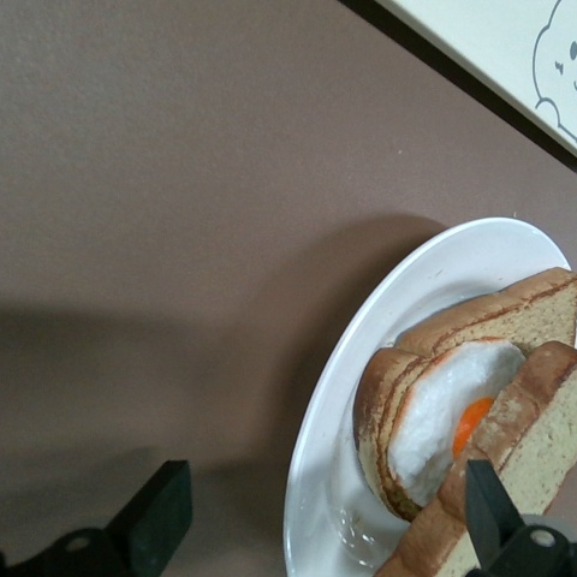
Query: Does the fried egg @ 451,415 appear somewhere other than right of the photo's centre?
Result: No
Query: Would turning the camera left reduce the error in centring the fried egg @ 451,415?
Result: No
